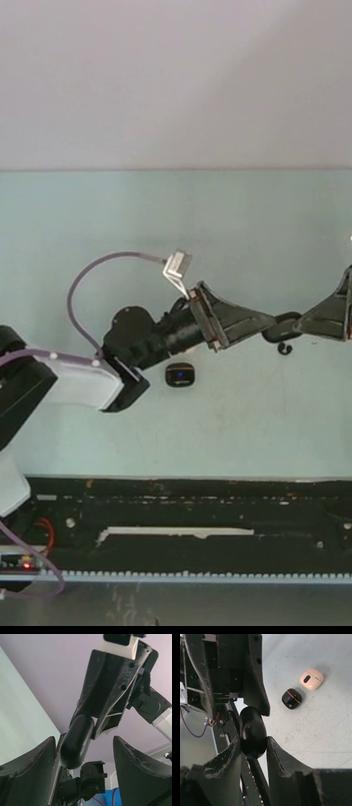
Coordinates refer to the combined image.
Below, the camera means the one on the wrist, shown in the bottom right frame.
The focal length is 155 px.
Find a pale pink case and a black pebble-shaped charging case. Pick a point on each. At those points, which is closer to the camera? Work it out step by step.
Pale pink case: at (312, 679), depth ≈ 34.8 cm
Black pebble-shaped charging case: at (252, 730), depth ≈ 13.2 cm
Compare the depths: 13.2 < 34.8
Closer to the camera: black pebble-shaped charging case
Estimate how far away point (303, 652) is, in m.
0.42
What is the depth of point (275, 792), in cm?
7.6
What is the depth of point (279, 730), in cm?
40.2
